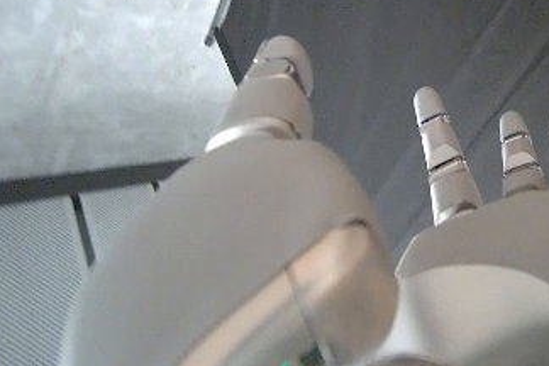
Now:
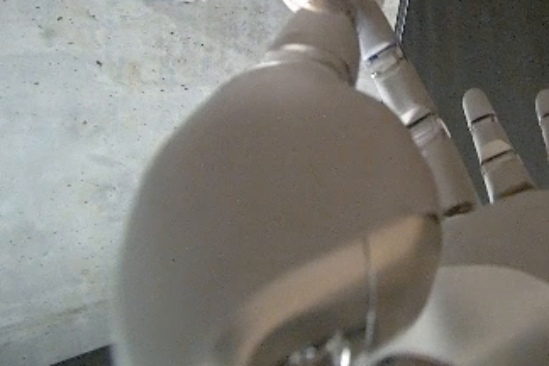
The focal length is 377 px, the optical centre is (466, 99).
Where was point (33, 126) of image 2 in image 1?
out of view
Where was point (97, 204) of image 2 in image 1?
out of view
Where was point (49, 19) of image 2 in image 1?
out of view
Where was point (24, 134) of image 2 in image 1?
out of view
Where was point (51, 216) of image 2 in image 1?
out of view
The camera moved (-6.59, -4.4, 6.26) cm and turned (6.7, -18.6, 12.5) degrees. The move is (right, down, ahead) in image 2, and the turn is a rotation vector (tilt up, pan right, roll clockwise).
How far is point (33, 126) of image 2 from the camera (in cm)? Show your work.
In image 1: out of view, so can't triangulate
Depth ~ 74.0 cm
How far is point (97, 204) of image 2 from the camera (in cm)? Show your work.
In image 1: out of view, so can't triangulate
Depth ~ 87.6 cm
